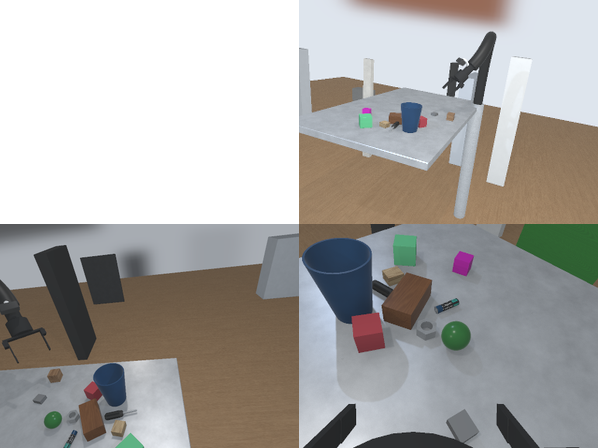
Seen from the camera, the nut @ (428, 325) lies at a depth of 37.0 cm.
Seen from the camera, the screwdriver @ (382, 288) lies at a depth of 39.4 cm.
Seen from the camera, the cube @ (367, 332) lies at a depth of 30.2 cm.
